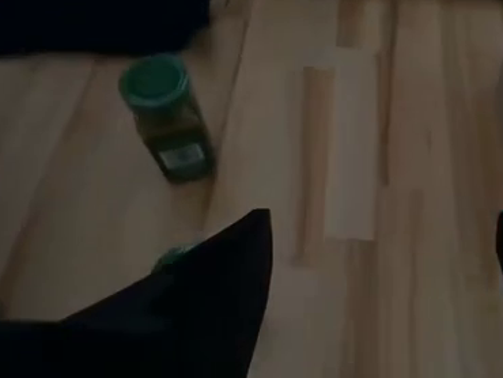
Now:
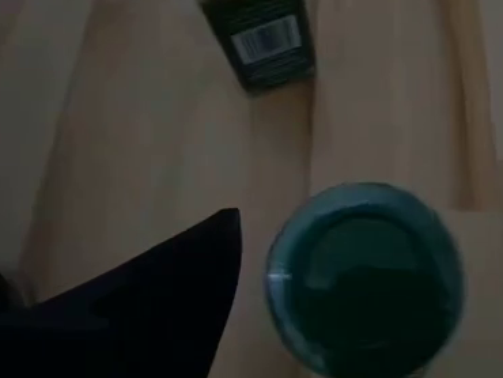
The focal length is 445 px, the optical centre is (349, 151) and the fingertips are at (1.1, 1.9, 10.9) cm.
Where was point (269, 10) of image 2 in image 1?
[184, 141]
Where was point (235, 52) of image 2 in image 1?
[162, 161]
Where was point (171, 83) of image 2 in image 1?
[119, 173]
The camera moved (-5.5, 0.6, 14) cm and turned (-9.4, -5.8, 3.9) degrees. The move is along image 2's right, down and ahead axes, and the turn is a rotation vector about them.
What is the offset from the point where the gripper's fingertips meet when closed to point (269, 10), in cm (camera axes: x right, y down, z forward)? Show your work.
In image 1: (184, 141)
Lens distortion: small
With the camera's turn undone = (184, 141) rotated by (9.4, 5.8, -3.9) degrees = (229, 78)
Disparity in y = 78 - 10 = 68 px
Pixels from centre = 78 - 151 = -73 px
Depth = (focal length · move down - pixels from centre · move ahead) / disparity = (445 · 0.6 - (-73) · 14) / 68 = (267 - (-1022)) / 68 = 1289 / 68 = 19.0 cm
Right of the camera = (x - centre x) · depth / focal length = (269 - 349) · 19.0 / 445 = -3.4 cm
Down from the camera = (y - centre y) · depth / focal length = (10 - 151) · 19.0 / 445 = -6.0 cm
From the fingertips = (right, down, depth) - fingertips = (-3.4, -6.0, 19.0) - (1.1, 1.9, 10.9) = (-4.5, -7.9, 8.1) cm
Would closing now pinch that exact spot? no
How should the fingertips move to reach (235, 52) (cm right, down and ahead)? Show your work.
In image 1: (162, 161)
Lens distortion: small
With the camera's turn undone = (162, 161) rotated by (9.4, 5.8, -3.9) degrees = (211, 99)
Disparity in y = 99 - 52 = 47 px
Pixels from centre = 99 - 151 = -52 px
Depth = (focal length · move down - pixels from centre · move ahead) / disparity = (445 · 0.6 - (-52) · 14) / 47 = (267 - (-728)) / 47 = 995 / 47 = 21.2 cm
Right of the camera = (x - centre x) · depth / focal length = (235 - 349) · 21.2 / 445 = -5.4 cm
Down from the camera = (y - centre y) · depth / focal length = (52 - 151) · 21.2 / 445 = -4.7 cm
From the fingertips = (right, down, depth) - fingertips = (-5.4, -4.7, 21.2) - (1.1, 1.9, 10.9) = (-6.5, -6.6, 10.3) cm
Would closing now pinch that exact spot? no
